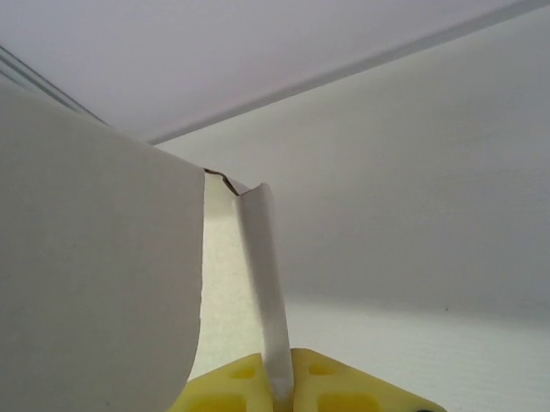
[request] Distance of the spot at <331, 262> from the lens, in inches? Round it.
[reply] That's 13 inches.
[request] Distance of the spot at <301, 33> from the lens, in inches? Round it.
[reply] That's 17 inches.
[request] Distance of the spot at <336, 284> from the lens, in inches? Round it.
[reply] That's 12 inches.
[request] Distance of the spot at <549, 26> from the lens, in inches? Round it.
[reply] That's 12 inches.
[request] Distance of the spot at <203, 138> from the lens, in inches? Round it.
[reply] That's 23 inches.
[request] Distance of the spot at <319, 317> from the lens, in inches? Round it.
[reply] That's 12 inches.
